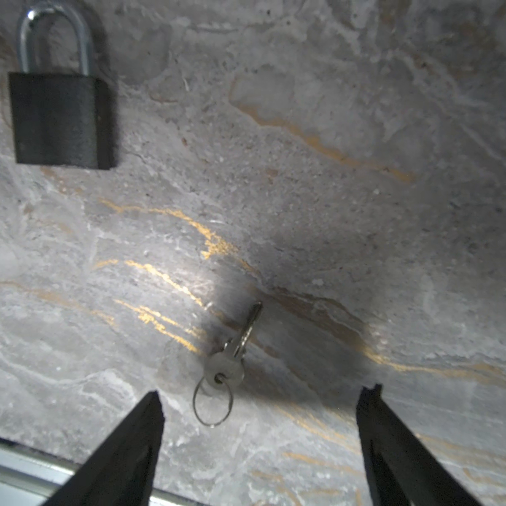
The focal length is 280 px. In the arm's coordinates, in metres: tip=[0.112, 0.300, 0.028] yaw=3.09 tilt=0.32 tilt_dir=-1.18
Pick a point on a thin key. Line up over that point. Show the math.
Thin key: pixel (233, 351)
Going straight down, the gripper lands at: (264, 367)
Error right in the image ~ -0.012 m
Error up in the image ~ 0.006 m
Image right, in the arm's axes = (cos(yaw), sin(yaw)) = (cos(3.09), sin(3.09)) = (-0.999, 0.052)
Image up, in the arm's axes = (-sin(yaw), cos(yaw)) = (-0.052, -0.999)
Move = error right * image right + error up * image up = -0.012 * (-0.999, 0.052) + 0.006 * (-0.052, -0.999) = (0.012, -0.007) m
Goal = tip + move = (0.112, 0.300) + (0.012, -0.007) = (0.124, 0.293) m
Length of the move = sqrt(0.012**2 + (-0.007)**2) = 0.014 m
Lined up before moving (within 0.02 m)? 0.014 < 0.02, so yes
